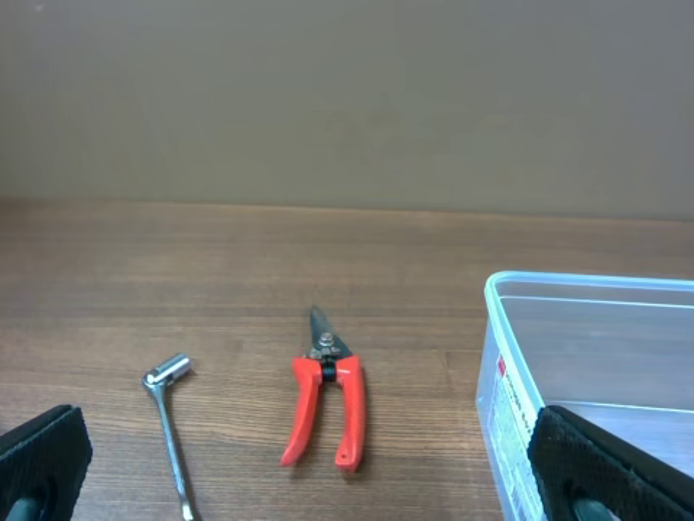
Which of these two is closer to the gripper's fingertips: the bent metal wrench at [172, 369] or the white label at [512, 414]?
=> white label
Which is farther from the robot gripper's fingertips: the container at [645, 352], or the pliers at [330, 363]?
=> container
